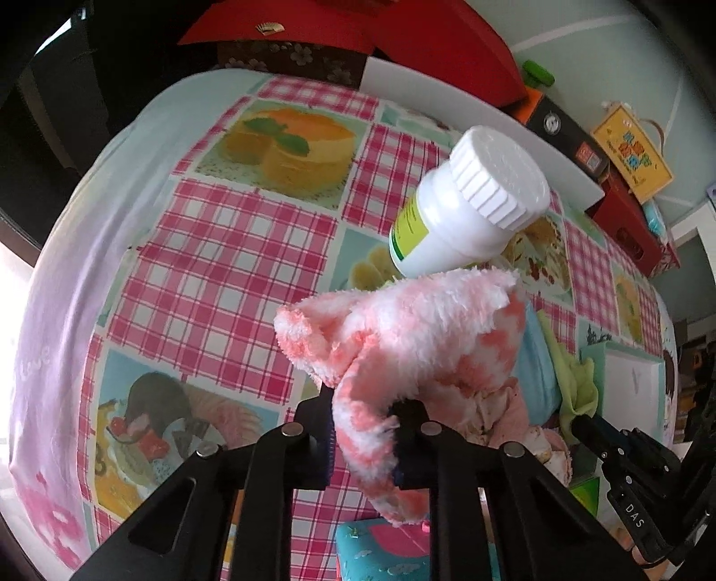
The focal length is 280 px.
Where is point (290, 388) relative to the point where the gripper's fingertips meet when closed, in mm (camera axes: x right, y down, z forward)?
(-36, 9, 12)

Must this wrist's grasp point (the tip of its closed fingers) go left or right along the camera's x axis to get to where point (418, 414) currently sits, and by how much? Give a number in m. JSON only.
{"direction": "right", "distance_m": 0.022}

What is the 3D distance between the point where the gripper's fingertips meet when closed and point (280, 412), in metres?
0.047

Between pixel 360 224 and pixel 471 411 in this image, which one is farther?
pixel 360 224

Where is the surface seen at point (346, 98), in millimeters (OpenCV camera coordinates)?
(-10, -210, 218)

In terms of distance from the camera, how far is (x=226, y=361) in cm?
13.6

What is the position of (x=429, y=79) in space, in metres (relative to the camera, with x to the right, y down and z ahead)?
(0.086, -0.271, 0.234)

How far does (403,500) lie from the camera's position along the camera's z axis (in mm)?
77

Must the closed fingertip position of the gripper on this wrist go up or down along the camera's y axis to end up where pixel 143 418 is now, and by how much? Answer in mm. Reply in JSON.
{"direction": "down", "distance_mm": 28}

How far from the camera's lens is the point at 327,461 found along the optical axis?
6.9 cm

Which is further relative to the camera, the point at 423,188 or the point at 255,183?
the point at 255,183

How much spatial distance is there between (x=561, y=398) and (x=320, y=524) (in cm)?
18.7

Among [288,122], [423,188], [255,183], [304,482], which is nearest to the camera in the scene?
[304,482]

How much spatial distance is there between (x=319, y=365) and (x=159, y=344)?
10.0cm

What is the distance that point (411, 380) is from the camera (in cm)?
9.6

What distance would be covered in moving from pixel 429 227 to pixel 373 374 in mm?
77

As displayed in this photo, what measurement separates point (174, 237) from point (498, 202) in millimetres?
180

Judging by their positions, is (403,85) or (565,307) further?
(403,85)

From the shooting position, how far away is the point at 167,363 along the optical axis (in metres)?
0.124

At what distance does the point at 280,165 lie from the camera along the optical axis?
17.7 centimetres

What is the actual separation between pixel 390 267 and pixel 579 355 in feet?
0.682

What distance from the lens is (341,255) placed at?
6.74 inches

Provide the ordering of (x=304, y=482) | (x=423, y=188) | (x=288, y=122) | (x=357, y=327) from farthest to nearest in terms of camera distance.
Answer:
(x=288, y=122) → (x=423, y=188) → (x=357, y=327) → (x=304, y=482)

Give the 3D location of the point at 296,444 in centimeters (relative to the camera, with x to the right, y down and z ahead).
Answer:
(-1.7, 4.0, 7.1)

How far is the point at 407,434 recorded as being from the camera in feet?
0.258

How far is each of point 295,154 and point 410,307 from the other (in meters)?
0.159

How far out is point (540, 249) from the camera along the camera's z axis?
0.222 m
